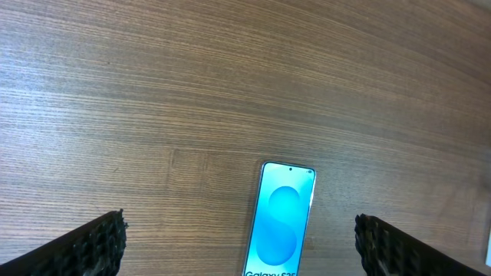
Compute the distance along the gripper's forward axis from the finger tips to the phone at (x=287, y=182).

6.7 inches

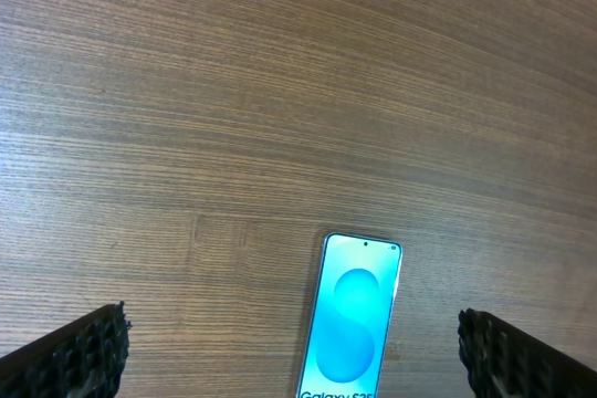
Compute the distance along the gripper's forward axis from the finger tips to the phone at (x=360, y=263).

6.7 inches

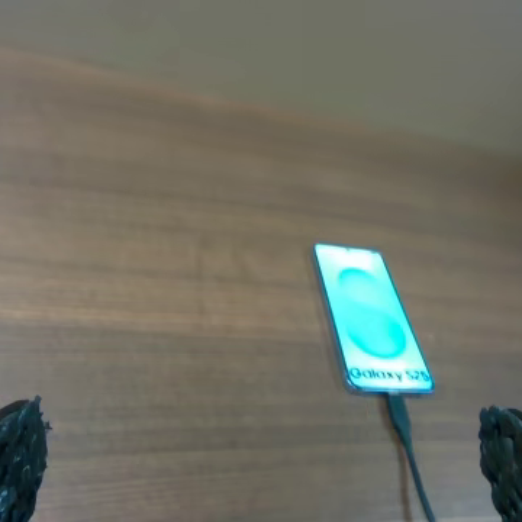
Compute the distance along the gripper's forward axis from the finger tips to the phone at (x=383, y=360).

8.4 inches

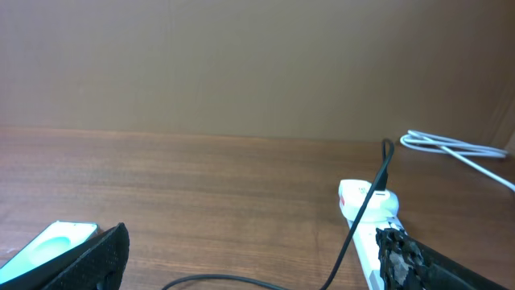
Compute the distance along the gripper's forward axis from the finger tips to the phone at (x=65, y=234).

7.2 inches

